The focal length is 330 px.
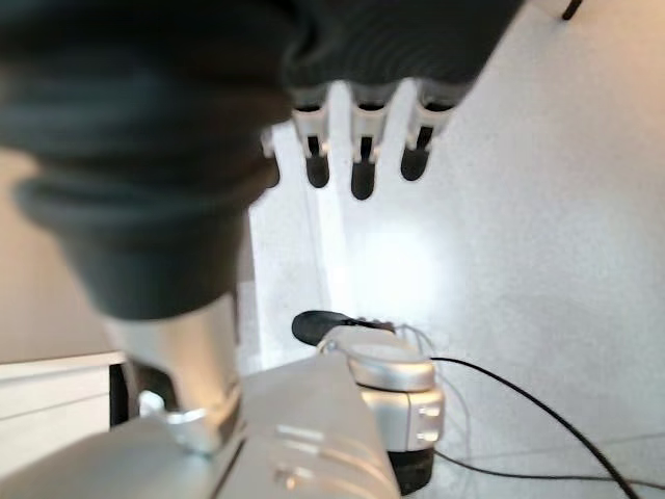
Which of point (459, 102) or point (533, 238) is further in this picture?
point (533, 238)

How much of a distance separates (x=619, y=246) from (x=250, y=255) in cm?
72.8

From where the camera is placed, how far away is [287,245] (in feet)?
2.295

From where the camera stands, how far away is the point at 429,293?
64.9 centimetres

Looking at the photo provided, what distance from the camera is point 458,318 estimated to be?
0.635 m

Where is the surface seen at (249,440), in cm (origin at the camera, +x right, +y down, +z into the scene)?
(-1.6, 4.3, 8.1)

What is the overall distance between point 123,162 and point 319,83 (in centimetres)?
4.0

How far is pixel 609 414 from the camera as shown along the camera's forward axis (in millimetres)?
582

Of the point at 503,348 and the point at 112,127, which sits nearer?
the point at 112,127

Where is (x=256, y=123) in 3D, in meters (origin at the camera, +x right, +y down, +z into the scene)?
(-0.011, -0.027, 0.061)

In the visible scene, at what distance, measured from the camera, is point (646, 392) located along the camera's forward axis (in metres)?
0.581

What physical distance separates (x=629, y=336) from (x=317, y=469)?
0.782 meters

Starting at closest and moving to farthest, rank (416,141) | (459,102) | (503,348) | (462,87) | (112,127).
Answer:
(112,127) < (462,87) < (459,102) < (416,141) < (503,348)

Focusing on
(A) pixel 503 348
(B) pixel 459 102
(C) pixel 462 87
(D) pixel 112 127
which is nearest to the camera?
(D) pixel 112 127

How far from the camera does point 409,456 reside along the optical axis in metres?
0.240

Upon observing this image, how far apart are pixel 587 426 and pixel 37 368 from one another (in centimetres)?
86.9

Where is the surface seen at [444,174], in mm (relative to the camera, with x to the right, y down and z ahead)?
(267, -191, 690)

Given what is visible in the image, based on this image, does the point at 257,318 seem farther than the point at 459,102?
Yes

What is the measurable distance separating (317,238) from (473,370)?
395 mm

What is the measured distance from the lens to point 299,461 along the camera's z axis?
8.0 centimetres

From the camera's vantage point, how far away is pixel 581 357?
1.980 feet

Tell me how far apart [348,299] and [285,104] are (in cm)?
61.1

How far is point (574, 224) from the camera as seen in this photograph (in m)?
0.645
